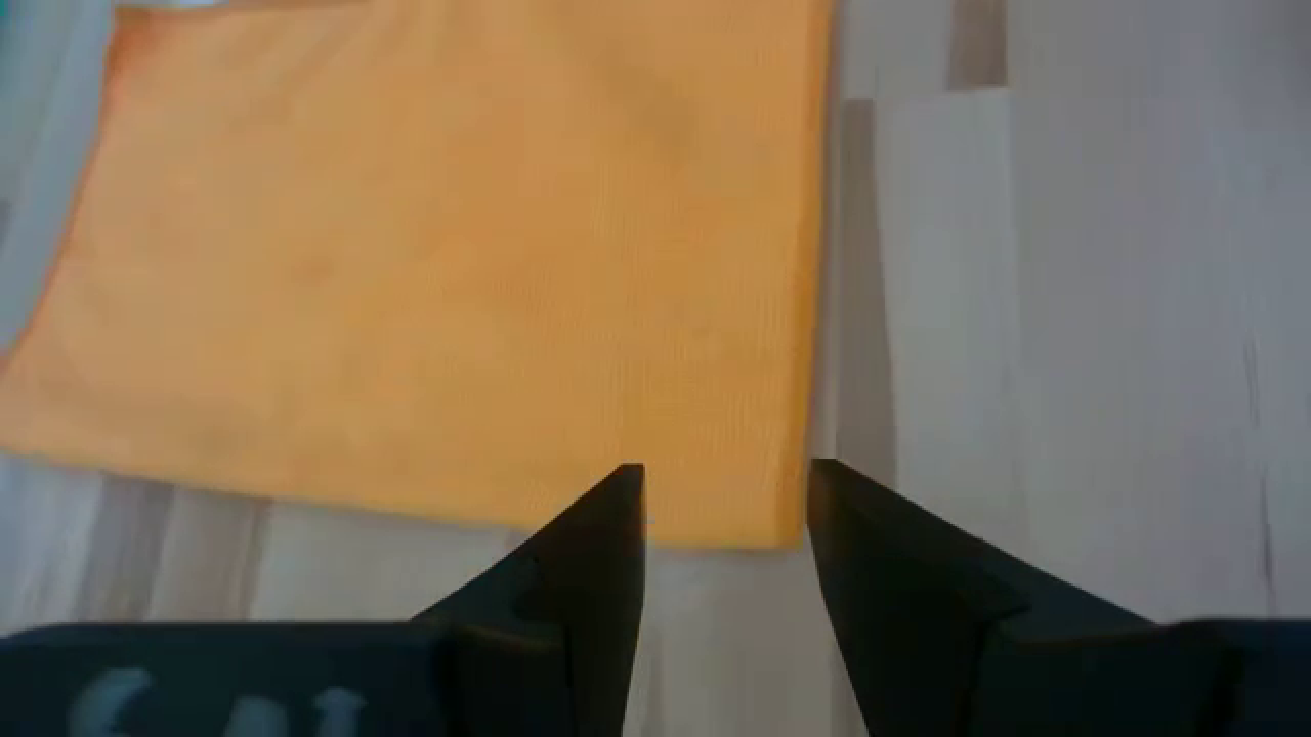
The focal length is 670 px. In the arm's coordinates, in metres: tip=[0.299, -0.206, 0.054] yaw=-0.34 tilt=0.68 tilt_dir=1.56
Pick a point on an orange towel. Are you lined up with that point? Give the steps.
Orange towel: pixel (431, 289)
Spot straight below the gripper: (765, 518)
Gap right in the picture ≈ -0.104 m
Gap up in the picture ≈ 0.074 m
Picture right, in the arm's axes = (cos(yaw), sin(yaw)) = (cos(-0.34), sin(-0.34)) = (0.943, -0.333)
Picture up, in the arm's axes = (-sin(yaw), cos(yaw)) = (0.333, 0.943)
Move = gap right × picture right + gap up × picture up = -0.104 × (0.943, -0.333) + 0.074 × (0.333, 0.943) = (-0.073, 0.104) m
Goal = tip + move = (0.299, -0.206) + (-0.073, 0.104) = (0.226, -0.102) m
Length of the move = √((-0.073)² + 0.104²) = 0.127 m
Lined up (within 0.02 m)? 0.127 ≥ 0.02, so no
